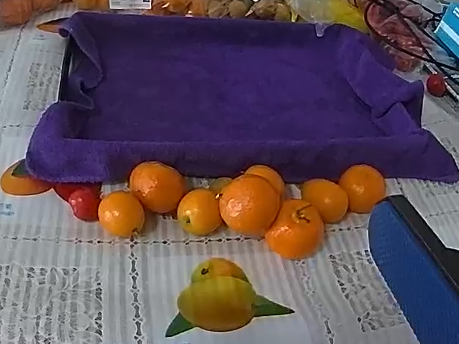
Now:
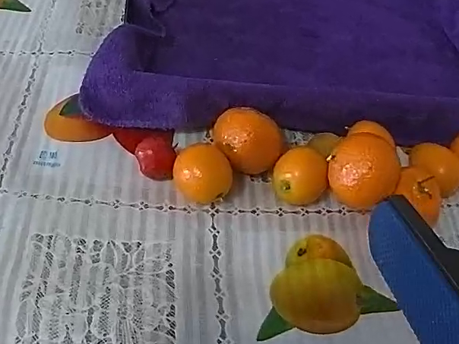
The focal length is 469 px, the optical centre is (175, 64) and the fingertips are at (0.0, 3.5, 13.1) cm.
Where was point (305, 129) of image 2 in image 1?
[209, 175]
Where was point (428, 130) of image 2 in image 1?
[320, 168]
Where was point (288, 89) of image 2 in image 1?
[196, 145]
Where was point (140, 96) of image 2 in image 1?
[72, 158]
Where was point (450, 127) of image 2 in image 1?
[340, 164]
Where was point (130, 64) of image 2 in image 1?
[63, 132]
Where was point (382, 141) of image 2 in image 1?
[263, 180]
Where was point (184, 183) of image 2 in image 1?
[106, 222]
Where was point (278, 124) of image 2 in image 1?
[181, 173]
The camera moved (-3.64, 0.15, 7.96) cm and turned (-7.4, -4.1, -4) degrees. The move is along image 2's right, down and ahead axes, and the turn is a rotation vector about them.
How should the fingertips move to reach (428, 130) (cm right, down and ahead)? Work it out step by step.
In image 1: (320, 168)
Lens distortion: too large to triangulate
Depth by eye ≈ 29.7 cm
Right of the camera ≈ 18.0 cm
Down from the camera ≈ 4.7 cm
From the fingertips = (right, down, depth) - fingertips = (18.0, 4.7, 29.7) - (0.0, 3.5, 13.1) = (18.0, 1.2, 16.6) cm
Would the fingertips close on that exact spot? no
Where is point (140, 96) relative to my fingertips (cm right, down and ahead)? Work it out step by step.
In image 1: (72, 158)
Lens distortion: too large to triangulate
Depth by eye ≈ 27.8 cm
Right of the camera = (x - centre x) · depth / focal length = (140 - 175) · 27.8 / 469 = -2.1 cm
Down from the camera = (y - centre y) · depth / focal length = (96 - 64) · 27.8 / 469 = 1.9 cm
From the fingertips = (right, down, depth) - fingertips = (-2.1, 1.9, 27.8) - (0.0, 3.5, 13.1) = (-2.1, -1.6, 14.7) cm
Would the fingertips close on that exact spot? no
